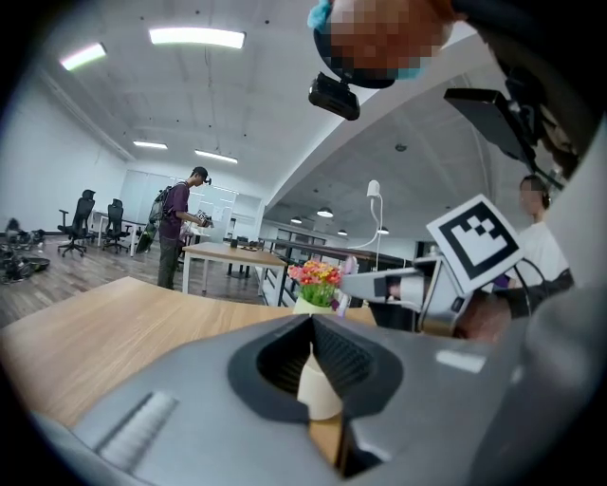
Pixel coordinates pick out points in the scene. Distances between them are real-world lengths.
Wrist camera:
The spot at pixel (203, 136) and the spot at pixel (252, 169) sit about 1.92m from each other.
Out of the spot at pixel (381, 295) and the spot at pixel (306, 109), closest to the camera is the spot at pixel (381, 295).
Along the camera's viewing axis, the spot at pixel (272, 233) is 6.26m out.
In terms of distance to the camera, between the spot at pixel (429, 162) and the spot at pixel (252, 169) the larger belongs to the spot at pixel (252, 169).
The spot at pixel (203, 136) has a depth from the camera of 3.04m.
